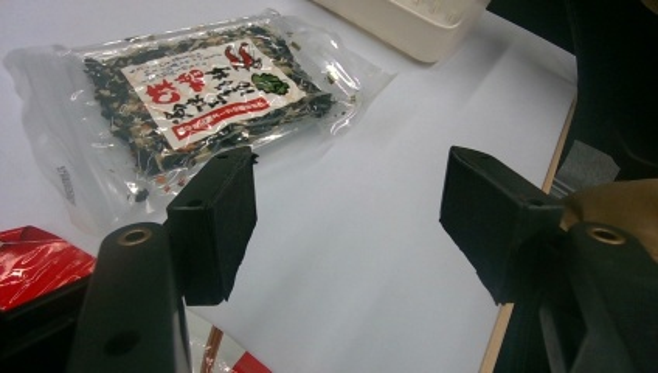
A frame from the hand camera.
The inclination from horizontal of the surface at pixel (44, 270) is 11 degrees.
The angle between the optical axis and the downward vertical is 36 degrees.
